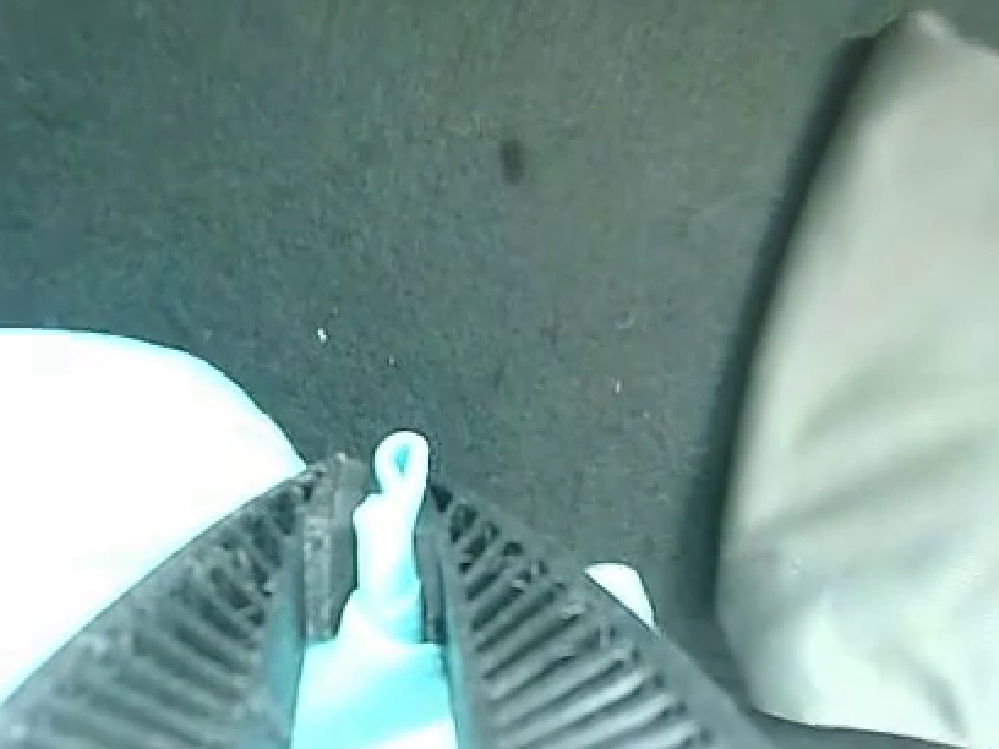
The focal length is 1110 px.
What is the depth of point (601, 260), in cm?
26.5
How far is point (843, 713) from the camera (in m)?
0.237
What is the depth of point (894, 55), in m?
0.264
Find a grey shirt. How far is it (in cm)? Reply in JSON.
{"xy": [987, 485], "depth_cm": 25.7}
